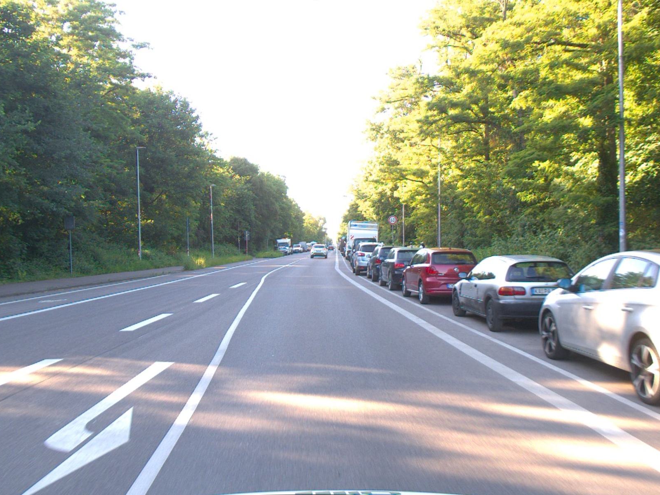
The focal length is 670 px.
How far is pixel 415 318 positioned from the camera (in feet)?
46.2

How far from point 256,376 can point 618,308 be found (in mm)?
4147

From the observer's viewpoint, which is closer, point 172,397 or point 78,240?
point 172,397

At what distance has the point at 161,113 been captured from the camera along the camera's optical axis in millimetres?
56469

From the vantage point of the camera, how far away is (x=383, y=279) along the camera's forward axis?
1003 inches

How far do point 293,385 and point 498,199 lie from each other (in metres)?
31.4

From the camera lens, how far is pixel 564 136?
21411mm

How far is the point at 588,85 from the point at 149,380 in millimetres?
16515

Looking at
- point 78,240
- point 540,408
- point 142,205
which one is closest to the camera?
point 540,408

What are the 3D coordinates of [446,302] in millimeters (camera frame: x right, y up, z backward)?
(3100, -1403, -17784)

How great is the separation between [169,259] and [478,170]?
28636mm

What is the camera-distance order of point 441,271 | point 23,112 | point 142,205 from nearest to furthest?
point 441,271 < point 23,112 < point 142,205

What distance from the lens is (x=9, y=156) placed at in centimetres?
2598

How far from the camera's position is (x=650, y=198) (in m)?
21.3

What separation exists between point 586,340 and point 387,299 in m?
10.6

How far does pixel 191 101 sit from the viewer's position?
59667mm

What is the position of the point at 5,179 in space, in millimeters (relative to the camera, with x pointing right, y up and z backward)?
(-13336, 2674, -27049)

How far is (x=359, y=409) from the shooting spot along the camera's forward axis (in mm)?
6279

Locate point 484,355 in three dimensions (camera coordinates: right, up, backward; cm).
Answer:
(217, -145, -940)

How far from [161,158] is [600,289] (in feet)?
168

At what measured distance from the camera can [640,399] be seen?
6.80 metres

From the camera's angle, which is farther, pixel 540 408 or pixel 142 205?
pixel 142 205

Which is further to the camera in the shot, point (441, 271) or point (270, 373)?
point (441, 271)
